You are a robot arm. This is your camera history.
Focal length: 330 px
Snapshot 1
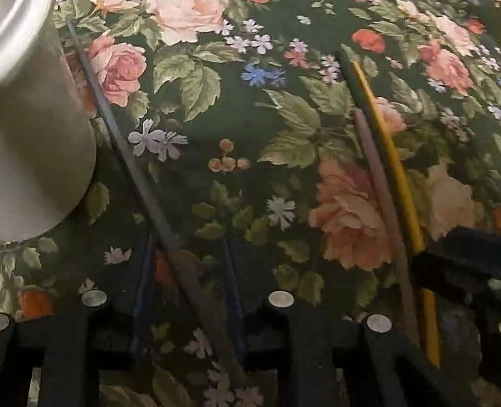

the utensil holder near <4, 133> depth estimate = 66 millimeters
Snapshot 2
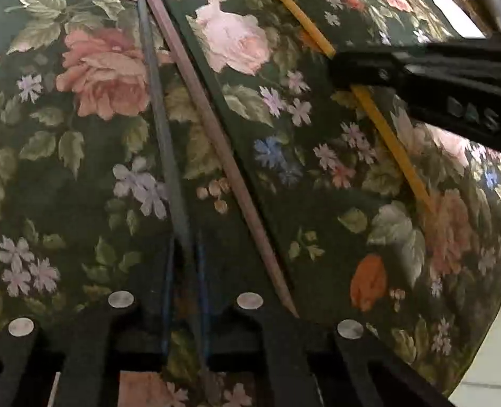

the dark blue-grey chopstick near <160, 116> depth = 137 millimeters
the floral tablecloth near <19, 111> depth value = 113 millimeters
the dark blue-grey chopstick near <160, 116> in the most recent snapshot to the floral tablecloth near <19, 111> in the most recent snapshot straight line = 66 millimeters
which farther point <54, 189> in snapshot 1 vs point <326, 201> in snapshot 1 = point <326, 201> in snapshot 1
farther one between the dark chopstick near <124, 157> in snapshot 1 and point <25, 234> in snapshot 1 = the dark chopstick near <124, 157> in snapshot 1
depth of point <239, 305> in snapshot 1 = 82 millimeters
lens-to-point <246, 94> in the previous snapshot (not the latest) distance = 169 millimeters
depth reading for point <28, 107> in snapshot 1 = 71 millimeters
